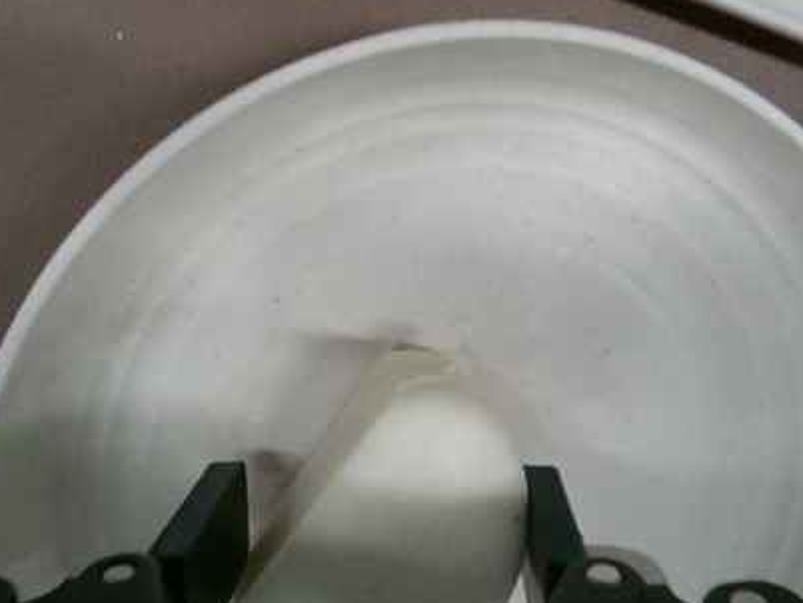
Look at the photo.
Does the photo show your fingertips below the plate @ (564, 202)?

yes

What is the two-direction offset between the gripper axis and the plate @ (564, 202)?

right by 3.9 cm, up by 7.0 cm

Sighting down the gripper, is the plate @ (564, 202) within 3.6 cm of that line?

no

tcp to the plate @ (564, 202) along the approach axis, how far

0.7 cm

